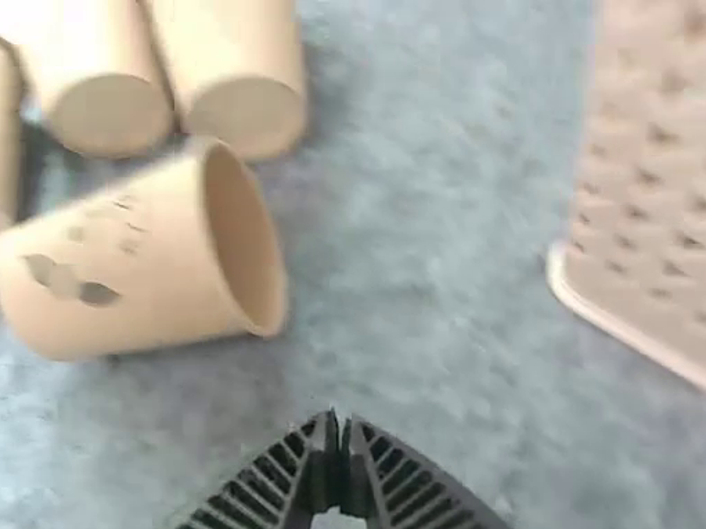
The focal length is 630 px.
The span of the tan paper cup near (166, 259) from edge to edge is 2.2 in.
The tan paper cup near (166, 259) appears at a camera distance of 7.6 in.
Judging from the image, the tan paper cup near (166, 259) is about 3.9 in long.
